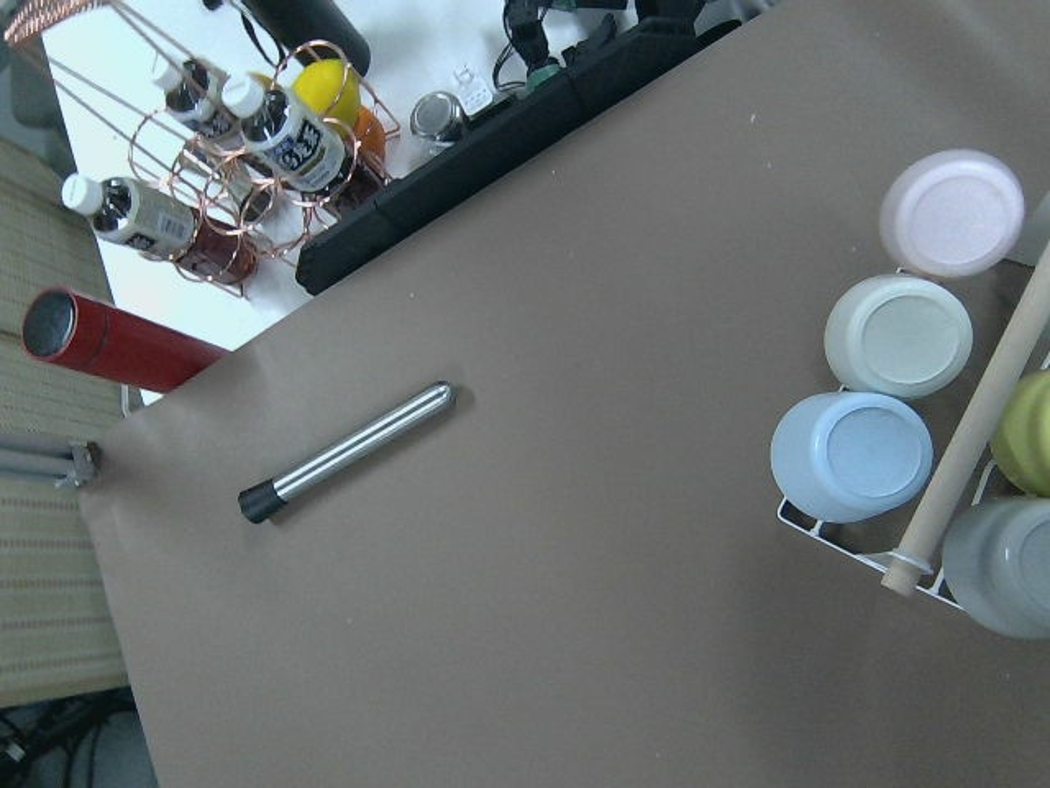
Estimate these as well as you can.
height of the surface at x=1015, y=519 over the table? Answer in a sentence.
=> Its height is 14.6cm.
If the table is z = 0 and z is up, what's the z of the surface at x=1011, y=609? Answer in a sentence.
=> Its height is 12.8cm.
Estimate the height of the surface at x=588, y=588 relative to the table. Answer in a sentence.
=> It's 0.0cm up.
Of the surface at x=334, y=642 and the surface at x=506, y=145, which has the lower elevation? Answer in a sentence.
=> The surface at x=334, y=642 is lower.
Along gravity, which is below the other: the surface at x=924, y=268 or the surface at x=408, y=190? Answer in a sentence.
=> The surface at x=408, y=190 is lower.
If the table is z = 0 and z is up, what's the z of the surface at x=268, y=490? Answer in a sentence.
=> It's 2.3cm up.
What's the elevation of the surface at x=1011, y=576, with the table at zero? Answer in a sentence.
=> It's 14.5cm up.
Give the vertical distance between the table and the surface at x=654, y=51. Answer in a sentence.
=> Its height is 2.3cm.
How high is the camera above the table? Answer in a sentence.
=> It's 56.3cm up.
